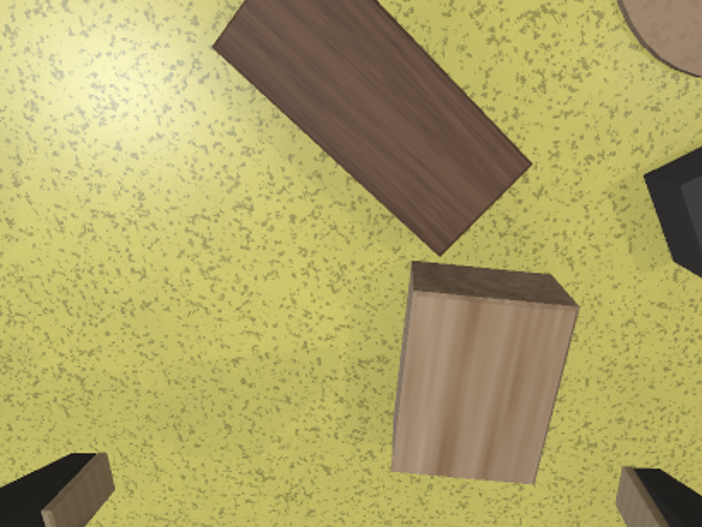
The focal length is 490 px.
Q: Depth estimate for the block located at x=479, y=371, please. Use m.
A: around 0.164m
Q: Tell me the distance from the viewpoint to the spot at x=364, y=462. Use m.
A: around 0.224m
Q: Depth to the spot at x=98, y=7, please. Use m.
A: around 0.177m
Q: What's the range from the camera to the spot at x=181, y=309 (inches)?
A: around 8.2in
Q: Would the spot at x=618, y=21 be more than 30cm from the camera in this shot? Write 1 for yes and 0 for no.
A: 0
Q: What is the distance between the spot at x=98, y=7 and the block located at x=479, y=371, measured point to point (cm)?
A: around 17.7cm
